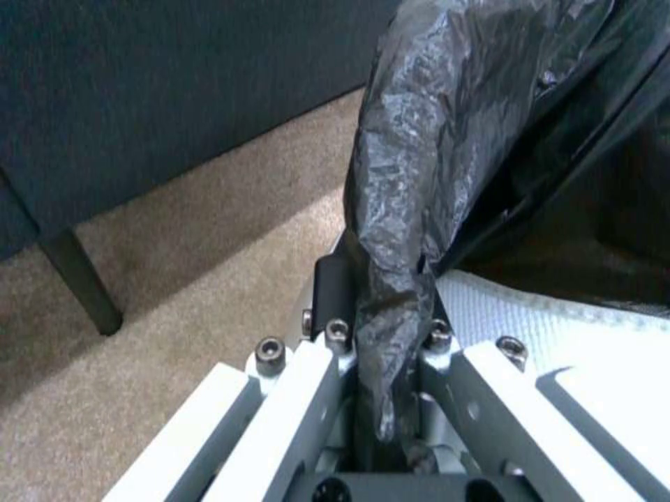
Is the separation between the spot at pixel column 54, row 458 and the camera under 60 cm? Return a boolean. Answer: True
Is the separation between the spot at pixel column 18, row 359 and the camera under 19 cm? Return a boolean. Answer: False
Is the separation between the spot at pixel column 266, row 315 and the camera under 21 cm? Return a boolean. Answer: False
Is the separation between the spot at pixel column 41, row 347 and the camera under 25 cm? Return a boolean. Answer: False
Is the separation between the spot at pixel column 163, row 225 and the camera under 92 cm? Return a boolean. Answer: True
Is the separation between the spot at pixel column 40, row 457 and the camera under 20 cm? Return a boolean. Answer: False
